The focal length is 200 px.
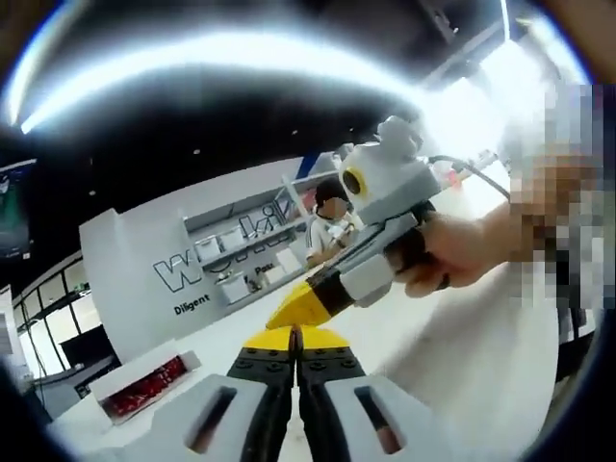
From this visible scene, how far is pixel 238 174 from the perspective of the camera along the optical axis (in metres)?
3.215

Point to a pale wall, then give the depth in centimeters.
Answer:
(135,279), 200.6 centimeters

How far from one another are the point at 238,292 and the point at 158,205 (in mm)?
1812

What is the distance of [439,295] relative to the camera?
209mm

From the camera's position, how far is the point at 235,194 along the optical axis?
3.100 metres

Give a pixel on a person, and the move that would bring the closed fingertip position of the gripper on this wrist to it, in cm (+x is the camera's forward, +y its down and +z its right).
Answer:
(332, 217), offset (129.4, -16.4, 20.9)

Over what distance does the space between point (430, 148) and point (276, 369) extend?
529.9cm

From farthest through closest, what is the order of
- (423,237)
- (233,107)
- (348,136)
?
(348,136) > (233,107) > (423,237)

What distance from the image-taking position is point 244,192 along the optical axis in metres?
3.190

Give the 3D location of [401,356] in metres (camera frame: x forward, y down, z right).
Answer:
(0.150, 0.117, 0.094)

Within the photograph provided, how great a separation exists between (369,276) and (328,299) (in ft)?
0.106

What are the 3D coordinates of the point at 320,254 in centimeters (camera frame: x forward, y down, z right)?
(140.3, 14.8, 12.4)

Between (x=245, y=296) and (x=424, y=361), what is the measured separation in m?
2.284

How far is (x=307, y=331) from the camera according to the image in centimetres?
10.3

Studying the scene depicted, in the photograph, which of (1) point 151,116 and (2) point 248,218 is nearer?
(1) point 151,116

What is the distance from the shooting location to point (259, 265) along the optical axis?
2.990 metres

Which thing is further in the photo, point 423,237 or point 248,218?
point 248,218

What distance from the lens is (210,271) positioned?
2546mm

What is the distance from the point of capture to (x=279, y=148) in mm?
3356
